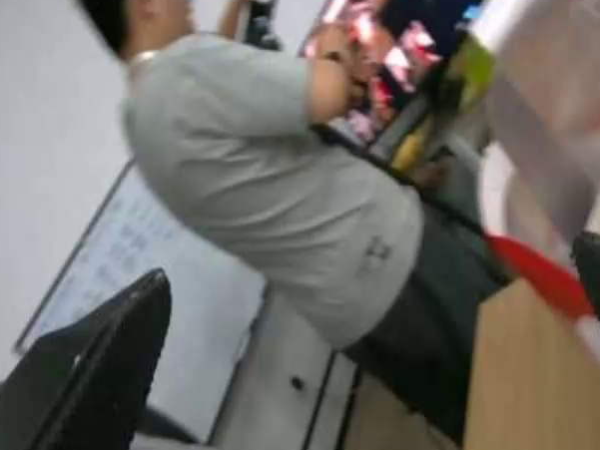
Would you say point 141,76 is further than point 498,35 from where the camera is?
Yes

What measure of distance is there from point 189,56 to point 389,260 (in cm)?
50.1

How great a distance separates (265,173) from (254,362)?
217.4cm

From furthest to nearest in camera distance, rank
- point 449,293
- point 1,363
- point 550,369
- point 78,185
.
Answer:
point 78,185 > point 1,363 > point 449,293 > point 550,369

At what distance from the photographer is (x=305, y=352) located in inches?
123.49

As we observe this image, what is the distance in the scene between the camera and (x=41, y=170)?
269.9cm

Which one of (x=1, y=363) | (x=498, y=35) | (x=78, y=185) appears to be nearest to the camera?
(x=498, y=35)

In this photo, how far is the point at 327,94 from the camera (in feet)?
2.88

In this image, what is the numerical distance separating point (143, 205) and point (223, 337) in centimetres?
65.9

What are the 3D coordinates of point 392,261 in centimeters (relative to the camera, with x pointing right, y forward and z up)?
(19.8, 101.5, -5.9)

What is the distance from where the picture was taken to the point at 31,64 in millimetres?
2854

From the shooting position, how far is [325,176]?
3.306 feet

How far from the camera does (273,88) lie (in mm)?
880

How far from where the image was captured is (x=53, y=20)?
2975mm

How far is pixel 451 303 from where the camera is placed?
3.380 ft

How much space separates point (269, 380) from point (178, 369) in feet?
2.38

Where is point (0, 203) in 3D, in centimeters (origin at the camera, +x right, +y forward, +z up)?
(-154.8, 257.9, 8.6)

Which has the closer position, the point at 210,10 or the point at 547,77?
the point at 547,77

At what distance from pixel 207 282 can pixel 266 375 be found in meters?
0.69

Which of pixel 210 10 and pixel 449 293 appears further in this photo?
pixel 210 10

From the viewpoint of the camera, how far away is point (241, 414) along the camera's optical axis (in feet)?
9.51

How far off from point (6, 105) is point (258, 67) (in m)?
2.42

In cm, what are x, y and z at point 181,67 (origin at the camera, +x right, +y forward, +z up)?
(-21.5, 89.6, 21.6)
